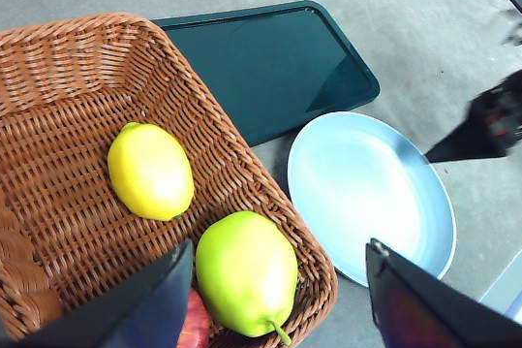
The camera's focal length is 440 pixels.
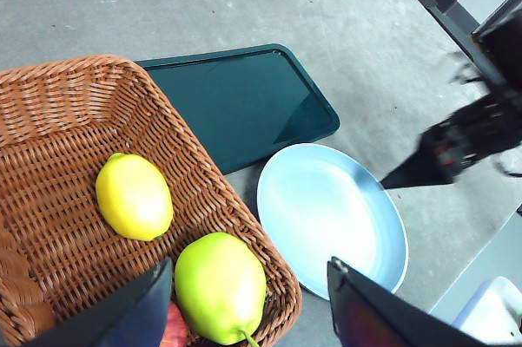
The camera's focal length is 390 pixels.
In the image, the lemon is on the left.
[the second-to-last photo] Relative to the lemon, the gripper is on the right.
